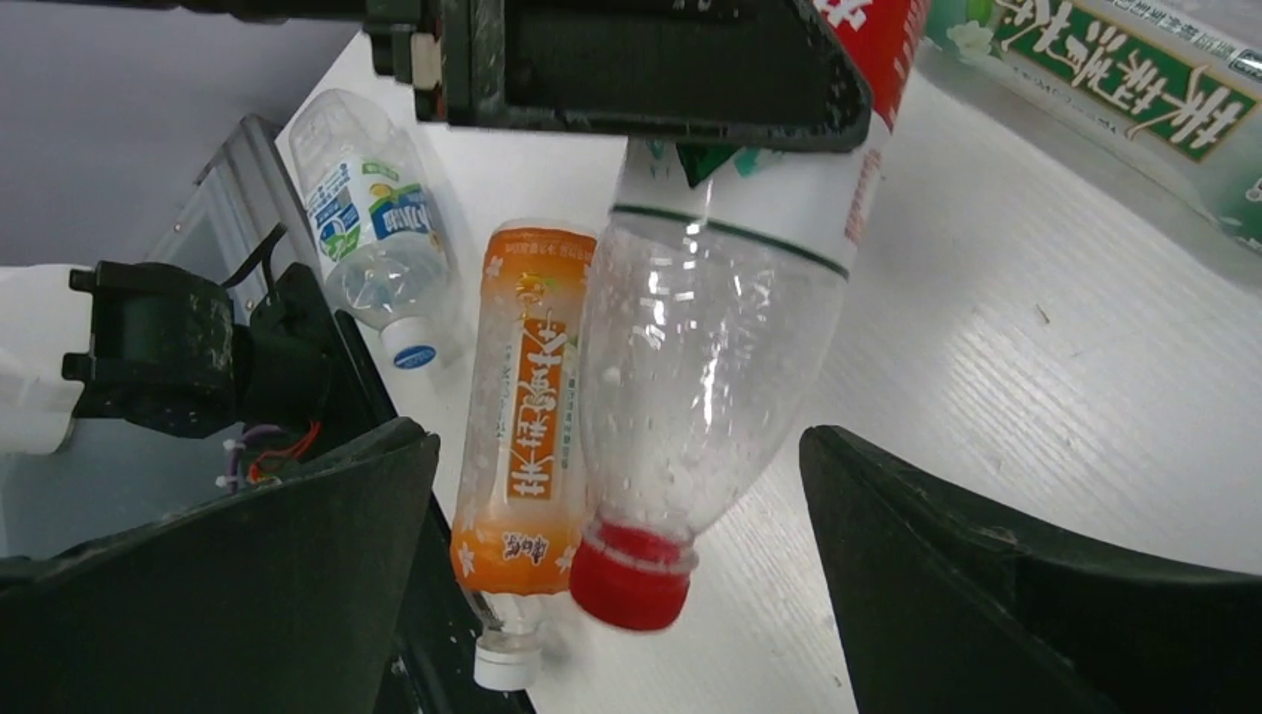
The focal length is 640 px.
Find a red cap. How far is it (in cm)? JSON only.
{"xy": [633, 565], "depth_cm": 15.9}
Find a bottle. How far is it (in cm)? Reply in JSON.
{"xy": [360, 182], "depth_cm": 38.6}
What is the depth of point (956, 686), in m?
0.080
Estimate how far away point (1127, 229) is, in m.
0.244
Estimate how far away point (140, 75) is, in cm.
51.3
